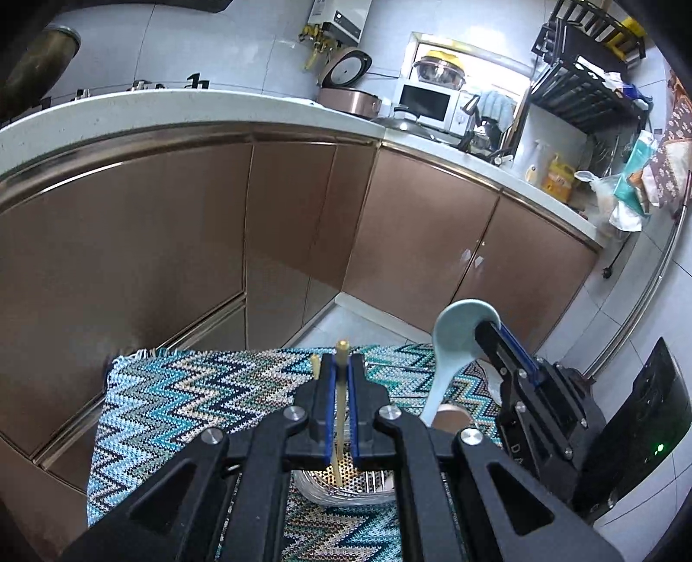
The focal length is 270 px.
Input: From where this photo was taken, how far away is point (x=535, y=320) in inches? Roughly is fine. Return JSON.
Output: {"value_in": 33}
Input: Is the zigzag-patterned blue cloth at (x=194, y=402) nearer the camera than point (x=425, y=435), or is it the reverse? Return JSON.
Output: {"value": "point (x=425, y=435)"}
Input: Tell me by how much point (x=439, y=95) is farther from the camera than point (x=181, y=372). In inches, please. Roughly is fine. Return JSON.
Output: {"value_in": 28}
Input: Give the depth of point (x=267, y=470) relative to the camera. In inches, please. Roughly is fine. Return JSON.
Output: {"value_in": 2}
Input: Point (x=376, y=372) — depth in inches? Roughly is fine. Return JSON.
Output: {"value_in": 15}
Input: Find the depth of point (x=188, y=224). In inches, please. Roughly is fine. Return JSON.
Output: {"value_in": 13}
